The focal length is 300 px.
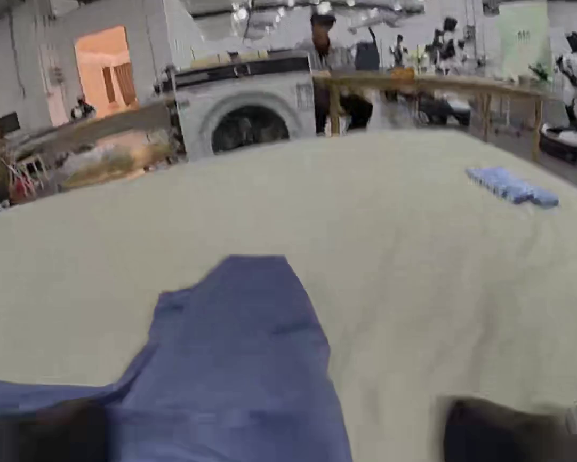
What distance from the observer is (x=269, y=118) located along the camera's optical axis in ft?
4.273

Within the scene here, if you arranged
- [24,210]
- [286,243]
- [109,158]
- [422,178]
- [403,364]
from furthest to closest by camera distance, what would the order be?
[109,158]
[24,210]
[422,178]
[286,243]
[403,364]

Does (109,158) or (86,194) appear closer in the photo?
(86,194)

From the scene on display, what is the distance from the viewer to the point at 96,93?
503.6cm

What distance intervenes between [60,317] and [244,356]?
249 millimetres

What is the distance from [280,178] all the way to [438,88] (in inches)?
49.54

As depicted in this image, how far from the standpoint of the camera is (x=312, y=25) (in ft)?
7.016

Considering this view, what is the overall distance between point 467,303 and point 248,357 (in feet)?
0.703

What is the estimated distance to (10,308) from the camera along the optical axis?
0.988 feet

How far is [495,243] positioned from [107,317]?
48.2 cm

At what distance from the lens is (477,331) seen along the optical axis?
23.1 cm

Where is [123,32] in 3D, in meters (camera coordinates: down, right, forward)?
(-4.021, -3.190, 4.636)

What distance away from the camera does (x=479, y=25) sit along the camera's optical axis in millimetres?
4589

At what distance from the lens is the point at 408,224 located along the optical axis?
1.308 ft

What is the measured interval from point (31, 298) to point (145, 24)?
6.439 m

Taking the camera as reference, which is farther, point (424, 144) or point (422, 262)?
point (424, 144)

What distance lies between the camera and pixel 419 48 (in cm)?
552.1

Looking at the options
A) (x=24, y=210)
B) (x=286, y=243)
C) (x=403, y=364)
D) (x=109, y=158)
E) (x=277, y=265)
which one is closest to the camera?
(x=403, y=364)

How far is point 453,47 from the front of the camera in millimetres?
3147

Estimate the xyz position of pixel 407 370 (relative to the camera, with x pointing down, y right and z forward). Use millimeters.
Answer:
(107, 95, 210)

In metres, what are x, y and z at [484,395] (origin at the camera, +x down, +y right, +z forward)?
(0.121, 0.152, 0.177)

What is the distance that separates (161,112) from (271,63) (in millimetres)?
548

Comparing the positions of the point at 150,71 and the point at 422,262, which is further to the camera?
the point at 150,71
